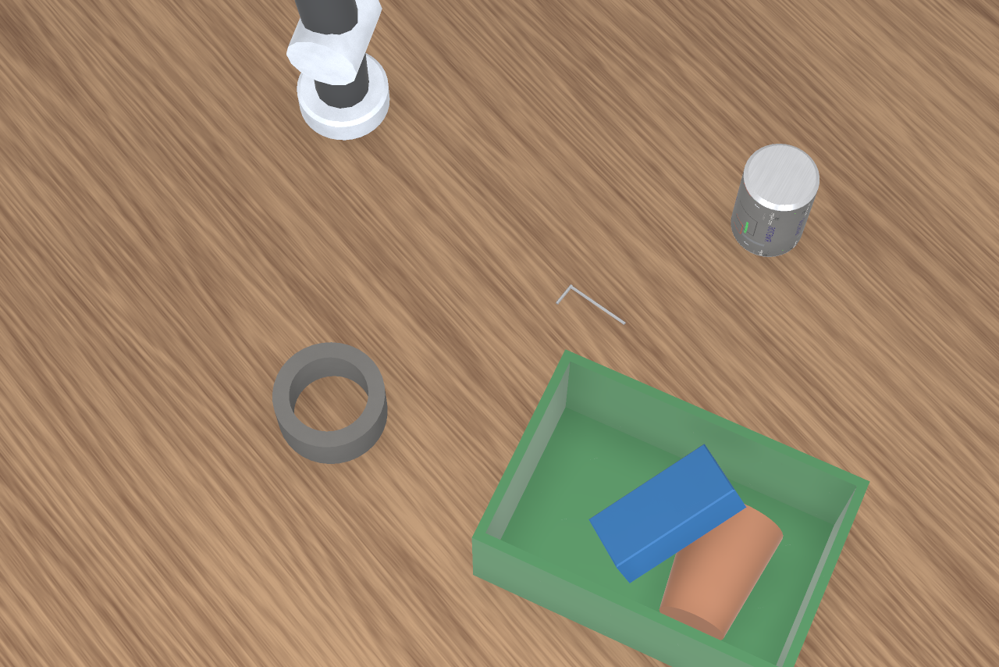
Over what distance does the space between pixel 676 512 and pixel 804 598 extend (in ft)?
0.557

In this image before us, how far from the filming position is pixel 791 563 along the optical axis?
1.707 m

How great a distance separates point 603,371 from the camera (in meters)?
1.657

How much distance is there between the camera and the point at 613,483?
5.701 feet

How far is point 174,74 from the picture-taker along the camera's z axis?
1921mm

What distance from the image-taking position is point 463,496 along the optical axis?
1735 mm

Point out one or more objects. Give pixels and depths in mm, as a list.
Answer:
- cup (719,572): 1618 mm
- hex key (590,300): 1815 mm

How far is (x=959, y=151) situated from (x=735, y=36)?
26.7 centimetres

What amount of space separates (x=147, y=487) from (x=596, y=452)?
435mm

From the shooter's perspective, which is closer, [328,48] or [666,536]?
[666,536]

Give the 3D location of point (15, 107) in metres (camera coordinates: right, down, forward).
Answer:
(-0.511, -0.239, 1.904)

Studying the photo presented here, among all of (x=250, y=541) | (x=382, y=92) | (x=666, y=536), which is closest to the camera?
(x=666, y=536)

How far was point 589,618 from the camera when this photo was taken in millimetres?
1654

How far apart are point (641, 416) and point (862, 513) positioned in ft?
0.771

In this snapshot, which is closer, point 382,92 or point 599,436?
point 599,436

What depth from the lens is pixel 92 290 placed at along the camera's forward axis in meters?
1.820

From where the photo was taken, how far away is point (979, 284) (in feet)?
5.992

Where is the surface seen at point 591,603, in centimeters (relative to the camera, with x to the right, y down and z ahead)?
(8.2, 24.0, 160.6)
